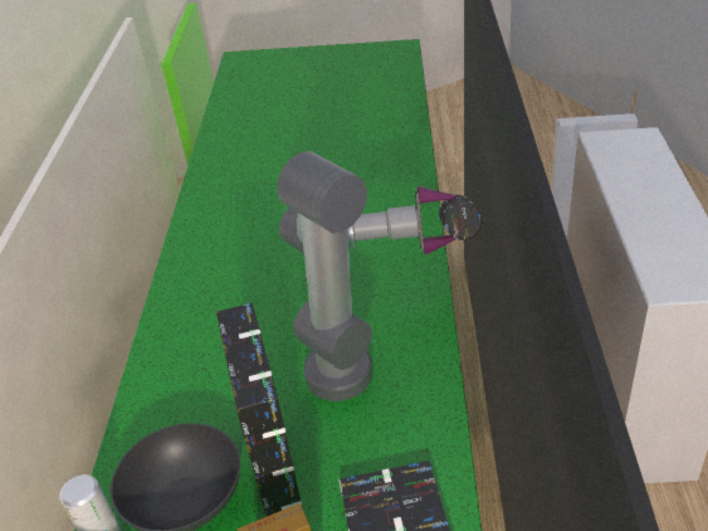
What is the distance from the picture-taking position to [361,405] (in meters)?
1.380

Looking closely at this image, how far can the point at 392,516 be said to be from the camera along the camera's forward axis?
1181 millimetres

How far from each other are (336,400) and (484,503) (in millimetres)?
1038

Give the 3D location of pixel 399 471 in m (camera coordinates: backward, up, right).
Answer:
(-1.241, -0.320, 0.071)

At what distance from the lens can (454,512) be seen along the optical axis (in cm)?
120.3

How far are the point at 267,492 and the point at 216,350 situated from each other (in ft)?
1.349

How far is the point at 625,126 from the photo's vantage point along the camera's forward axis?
8.703ft

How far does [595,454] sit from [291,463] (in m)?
0.420

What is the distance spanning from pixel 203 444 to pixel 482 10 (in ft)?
4.151

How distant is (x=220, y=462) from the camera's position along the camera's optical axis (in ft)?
4.229

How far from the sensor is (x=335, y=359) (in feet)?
4.322

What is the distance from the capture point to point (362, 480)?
123.5 centimetres

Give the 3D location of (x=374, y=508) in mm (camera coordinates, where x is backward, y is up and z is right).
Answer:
(-1194, -363, 30)

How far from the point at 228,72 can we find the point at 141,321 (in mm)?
1080

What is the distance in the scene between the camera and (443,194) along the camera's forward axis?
57.34 inches

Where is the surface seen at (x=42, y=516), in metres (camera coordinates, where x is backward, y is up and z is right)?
(-1.706, -0.525, -0.651)

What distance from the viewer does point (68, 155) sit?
6.400ft

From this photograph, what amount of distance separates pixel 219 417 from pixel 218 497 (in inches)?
6.65
